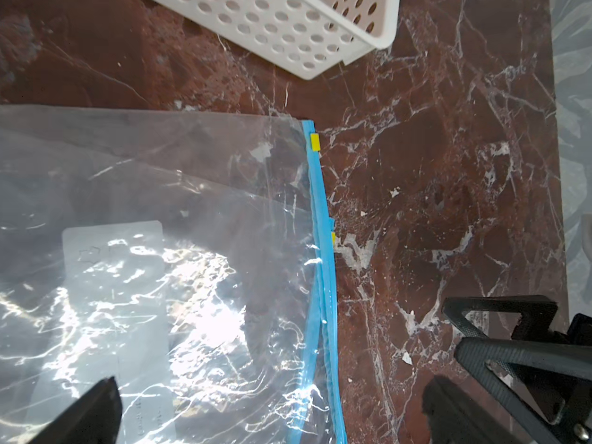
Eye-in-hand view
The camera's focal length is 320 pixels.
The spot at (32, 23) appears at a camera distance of seventeen centimetres.
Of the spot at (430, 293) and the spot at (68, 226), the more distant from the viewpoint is the spot at (430, 293).
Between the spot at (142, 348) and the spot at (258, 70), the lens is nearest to the spot at (142, 348).
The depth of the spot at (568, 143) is sixty-three centimetres.
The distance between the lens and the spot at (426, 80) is thirty-eight centimetres.
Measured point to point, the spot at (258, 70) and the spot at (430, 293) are twenty-eight centimetres apart.
